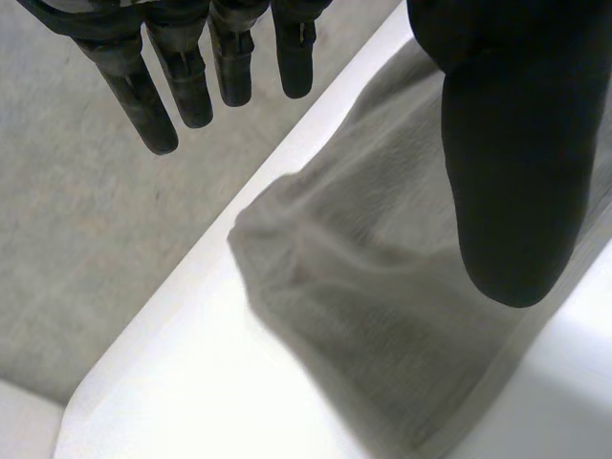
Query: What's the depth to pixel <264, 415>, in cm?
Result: Maybe 25.1 cm.
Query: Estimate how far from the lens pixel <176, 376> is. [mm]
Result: Maybe 381 mm.
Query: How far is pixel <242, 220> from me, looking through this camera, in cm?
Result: I'd say 55.7 cm.
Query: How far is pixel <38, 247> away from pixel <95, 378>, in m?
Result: It comes to 0.218 m.
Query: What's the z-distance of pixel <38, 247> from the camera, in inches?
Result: Approximately 22.1 in.
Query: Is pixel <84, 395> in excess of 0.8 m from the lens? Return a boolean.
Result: false
